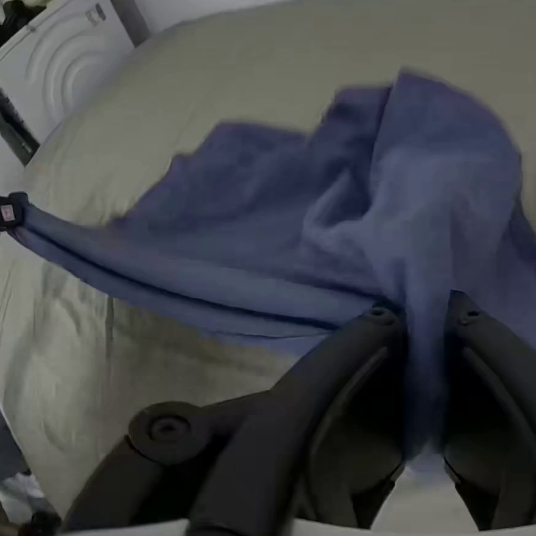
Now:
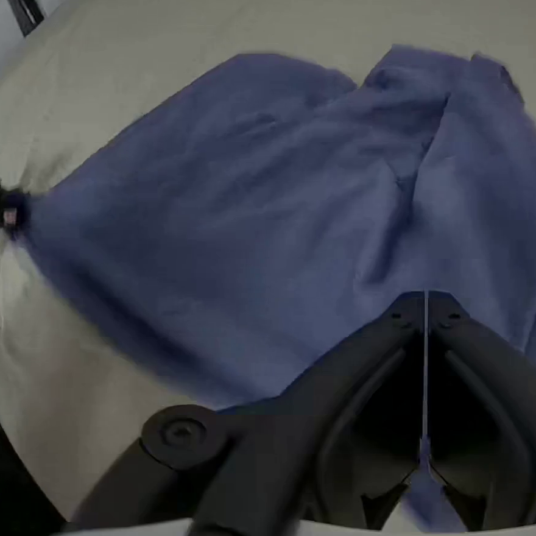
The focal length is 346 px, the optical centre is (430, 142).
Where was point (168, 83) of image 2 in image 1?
[149, 180]
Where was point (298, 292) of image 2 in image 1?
[270, 347]
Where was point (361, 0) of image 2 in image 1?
[311, 57]
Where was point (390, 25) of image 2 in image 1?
[339, 73]
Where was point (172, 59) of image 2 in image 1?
[150, 157]
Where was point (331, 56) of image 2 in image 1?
[287, 117]
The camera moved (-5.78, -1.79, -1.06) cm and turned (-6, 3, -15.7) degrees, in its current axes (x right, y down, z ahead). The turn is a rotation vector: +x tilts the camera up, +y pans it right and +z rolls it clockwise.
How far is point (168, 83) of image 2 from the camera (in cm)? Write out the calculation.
Same point in image 1: (149, 180)
Lens distortion: too large to triangulate
Depth ≈ 34.5 cm
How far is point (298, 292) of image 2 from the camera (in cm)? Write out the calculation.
Same point in image 1: (270, 347)
Lens distortion: too large to triangulate
Depth ≈ 20.0 cm
